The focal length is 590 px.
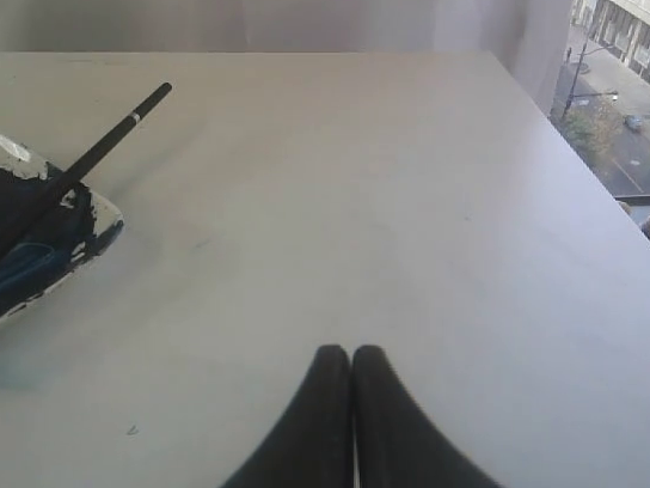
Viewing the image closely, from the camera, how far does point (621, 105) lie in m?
2.511

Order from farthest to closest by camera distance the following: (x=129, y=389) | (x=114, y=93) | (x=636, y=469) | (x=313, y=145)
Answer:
(x=114, y=93) → (x=313, y=145) → (x=129, y=389) → (x=636, y=469)

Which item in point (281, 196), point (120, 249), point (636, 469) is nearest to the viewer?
point (636, 469)

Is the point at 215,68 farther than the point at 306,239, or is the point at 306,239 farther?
the point at 215,68

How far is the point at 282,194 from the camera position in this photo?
449 millimetres

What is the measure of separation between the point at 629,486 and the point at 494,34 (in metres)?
0.628

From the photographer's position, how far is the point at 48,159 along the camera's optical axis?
0.482 meters

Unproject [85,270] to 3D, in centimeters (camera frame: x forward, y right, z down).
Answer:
(37.3, -14.9, 1.7)

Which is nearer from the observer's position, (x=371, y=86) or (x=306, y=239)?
(x=306, y=239)

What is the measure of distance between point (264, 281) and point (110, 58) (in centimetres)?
42.1

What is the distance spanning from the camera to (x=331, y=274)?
37.5 cm

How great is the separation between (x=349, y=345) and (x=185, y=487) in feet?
0.364

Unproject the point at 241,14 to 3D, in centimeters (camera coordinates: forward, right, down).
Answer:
(73.5, -10.3, -28.5)

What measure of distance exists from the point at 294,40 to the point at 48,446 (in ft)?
1.980

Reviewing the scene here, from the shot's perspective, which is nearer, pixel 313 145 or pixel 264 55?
pixel 313 145

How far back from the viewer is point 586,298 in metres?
0.361

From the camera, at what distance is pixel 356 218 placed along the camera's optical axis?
16.75 inches

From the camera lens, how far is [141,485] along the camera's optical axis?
26.2cm

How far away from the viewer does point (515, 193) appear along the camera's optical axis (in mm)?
455

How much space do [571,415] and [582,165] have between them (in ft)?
0.881

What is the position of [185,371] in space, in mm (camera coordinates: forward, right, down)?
(312, -73, 66)

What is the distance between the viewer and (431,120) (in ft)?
1.823

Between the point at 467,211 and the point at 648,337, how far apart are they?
149 millimetres
